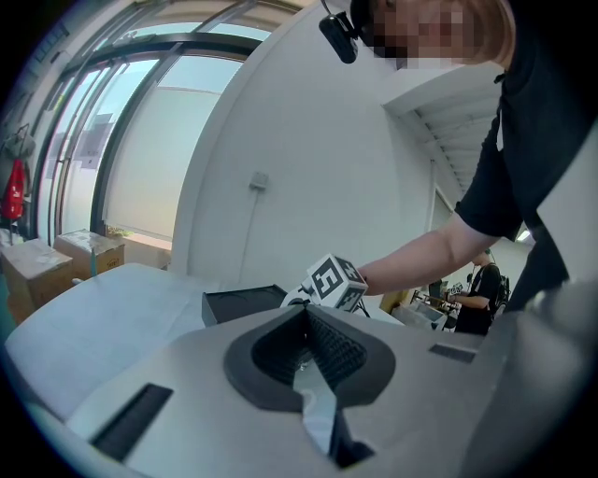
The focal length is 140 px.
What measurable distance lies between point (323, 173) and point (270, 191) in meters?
0.36

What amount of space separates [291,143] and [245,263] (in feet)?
2.45

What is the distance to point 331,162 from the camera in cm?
84.9

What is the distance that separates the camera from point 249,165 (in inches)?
26.87

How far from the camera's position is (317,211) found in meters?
0.86

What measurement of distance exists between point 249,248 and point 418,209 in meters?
1.75

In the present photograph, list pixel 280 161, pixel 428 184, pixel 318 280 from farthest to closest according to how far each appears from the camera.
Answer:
1. pixel 428 184
2. pixel 280 161
3. pixel 318 280

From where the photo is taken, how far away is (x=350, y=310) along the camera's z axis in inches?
8.64

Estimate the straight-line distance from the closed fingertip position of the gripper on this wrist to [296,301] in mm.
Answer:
178

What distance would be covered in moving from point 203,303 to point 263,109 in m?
0.99

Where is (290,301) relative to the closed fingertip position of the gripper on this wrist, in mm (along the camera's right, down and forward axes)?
(-31, 82, 174)

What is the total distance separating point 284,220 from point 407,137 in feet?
5.50

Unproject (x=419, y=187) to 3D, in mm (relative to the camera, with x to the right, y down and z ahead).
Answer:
(1358, -579, 1294)

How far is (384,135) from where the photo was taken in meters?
1.00

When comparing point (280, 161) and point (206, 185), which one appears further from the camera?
point (280, 161)

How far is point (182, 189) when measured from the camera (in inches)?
22.09

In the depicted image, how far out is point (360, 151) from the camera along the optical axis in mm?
924

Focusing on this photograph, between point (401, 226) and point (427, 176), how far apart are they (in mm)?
948

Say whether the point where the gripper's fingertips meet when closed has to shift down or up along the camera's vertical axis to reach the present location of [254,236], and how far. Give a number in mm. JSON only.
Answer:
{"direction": "up", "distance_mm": 57}

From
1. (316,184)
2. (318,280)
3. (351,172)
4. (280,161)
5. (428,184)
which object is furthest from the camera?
(428,184)

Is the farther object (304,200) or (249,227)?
(304,200)

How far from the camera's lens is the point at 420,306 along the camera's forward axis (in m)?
1.37

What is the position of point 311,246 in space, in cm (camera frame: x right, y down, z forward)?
(6.7, 5.4, 87.3)

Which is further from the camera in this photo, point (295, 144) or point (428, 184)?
point (428, 184)

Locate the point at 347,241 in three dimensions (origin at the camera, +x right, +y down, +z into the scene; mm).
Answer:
(328, 29, 974)

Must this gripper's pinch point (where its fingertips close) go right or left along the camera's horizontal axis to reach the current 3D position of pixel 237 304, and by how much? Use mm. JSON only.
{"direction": "left", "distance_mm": 176}

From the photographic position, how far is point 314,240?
87.6 centimetres
